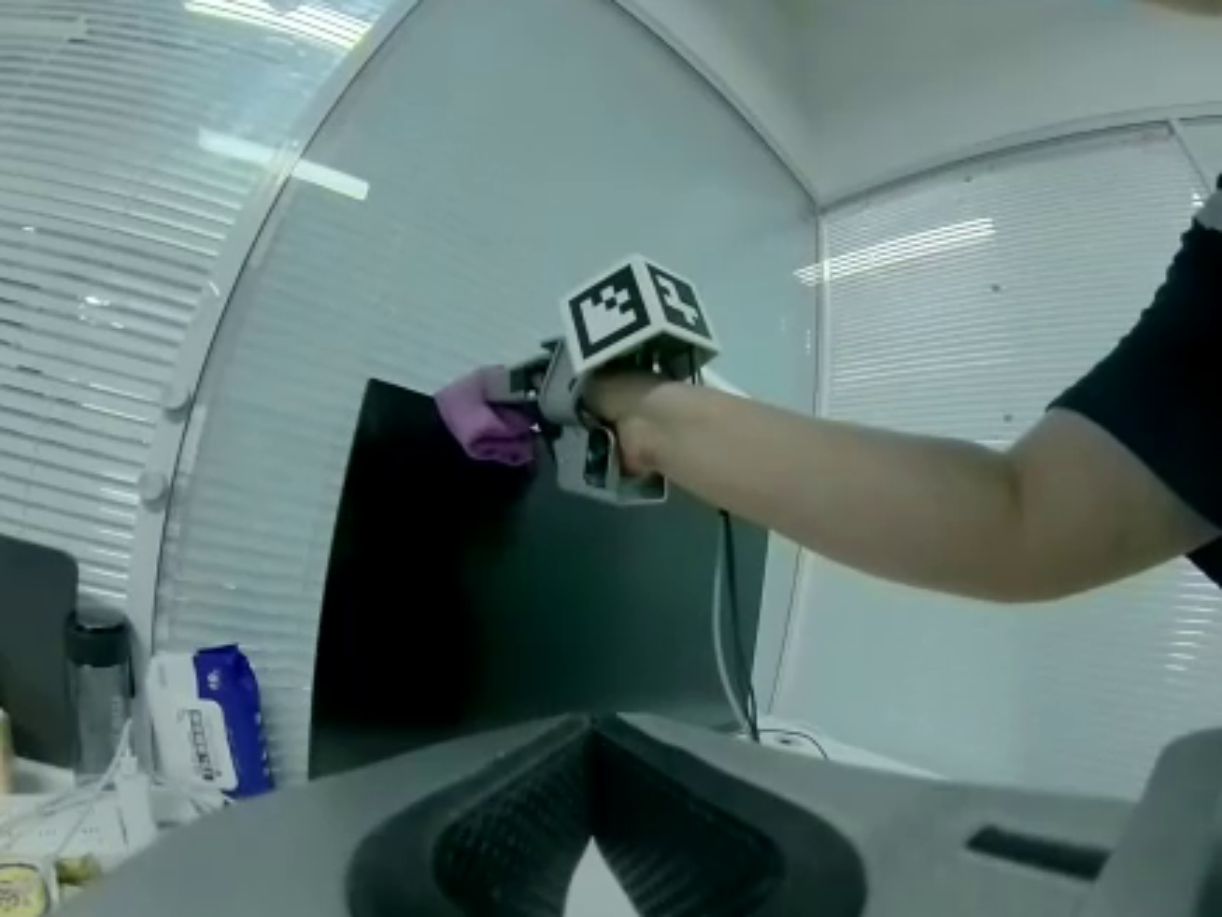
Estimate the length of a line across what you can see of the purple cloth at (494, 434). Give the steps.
Physical size ≈ 9.1 cm
Edges: (463, 380), (513, 465)
Size in pixels = √((513 - 463)² + (465 - 380)²) = 99 px
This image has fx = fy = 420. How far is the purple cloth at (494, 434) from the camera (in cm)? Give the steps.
Depth = focal length · physical size / size in pixels = 420 · 9.1 / 99 = 38.6 cm
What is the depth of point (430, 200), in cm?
47.9
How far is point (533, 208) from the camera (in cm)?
57.7
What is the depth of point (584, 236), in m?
0.64
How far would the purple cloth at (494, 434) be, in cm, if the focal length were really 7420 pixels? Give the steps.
Depth = focal length · physical size / size in pixels = 7420 · 9.1 / 99 = 682.0 cm
